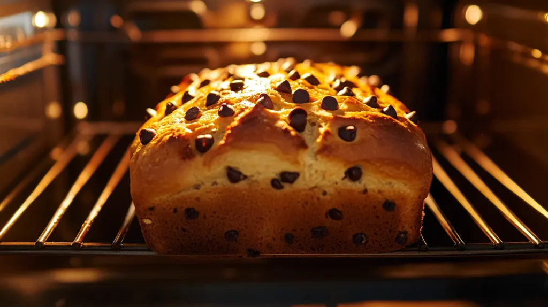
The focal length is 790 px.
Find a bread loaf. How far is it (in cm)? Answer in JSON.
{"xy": [279, 165], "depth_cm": 32.4}
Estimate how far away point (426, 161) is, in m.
0.33
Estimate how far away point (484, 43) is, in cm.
45.2
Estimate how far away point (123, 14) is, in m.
0.46
